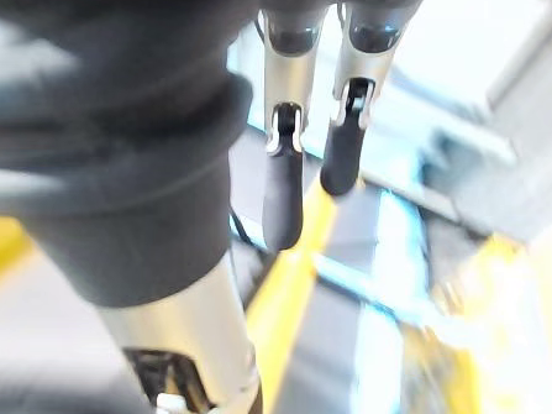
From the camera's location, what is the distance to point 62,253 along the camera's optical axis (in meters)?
0.073

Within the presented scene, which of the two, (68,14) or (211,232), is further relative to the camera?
(211,232)

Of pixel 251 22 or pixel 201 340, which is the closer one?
pixel 251 22

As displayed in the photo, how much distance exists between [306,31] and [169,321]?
9.5 cm

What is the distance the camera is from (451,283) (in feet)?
3.475

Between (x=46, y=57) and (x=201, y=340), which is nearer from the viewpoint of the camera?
(x=46, y=57)

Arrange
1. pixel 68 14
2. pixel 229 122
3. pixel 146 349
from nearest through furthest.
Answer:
1. pixel 68 14
2. pixel 229 122
3. pixel 146 349

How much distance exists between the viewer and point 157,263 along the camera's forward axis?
0.259 ft

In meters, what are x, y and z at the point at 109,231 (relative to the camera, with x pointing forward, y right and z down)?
(0.071, -0.032, 0.005)

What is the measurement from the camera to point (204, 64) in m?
0.060

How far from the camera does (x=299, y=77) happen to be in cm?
13.4

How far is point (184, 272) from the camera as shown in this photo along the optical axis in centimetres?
8.4

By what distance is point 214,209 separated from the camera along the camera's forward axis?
3.10 inches

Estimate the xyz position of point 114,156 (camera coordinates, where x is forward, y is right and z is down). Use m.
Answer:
(0.060, -0.027, -0.008)

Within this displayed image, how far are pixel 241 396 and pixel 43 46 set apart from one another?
113mm

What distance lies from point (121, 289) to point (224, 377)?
4.9cm

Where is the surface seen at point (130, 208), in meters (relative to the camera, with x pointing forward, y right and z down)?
(0.068, -0.027, 0.000)

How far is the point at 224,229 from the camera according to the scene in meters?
0.086

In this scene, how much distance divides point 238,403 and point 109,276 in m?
0.072

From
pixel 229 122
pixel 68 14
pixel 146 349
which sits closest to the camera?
pixel 68 14

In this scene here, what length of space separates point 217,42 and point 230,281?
0.195ft

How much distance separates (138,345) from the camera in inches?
3.64
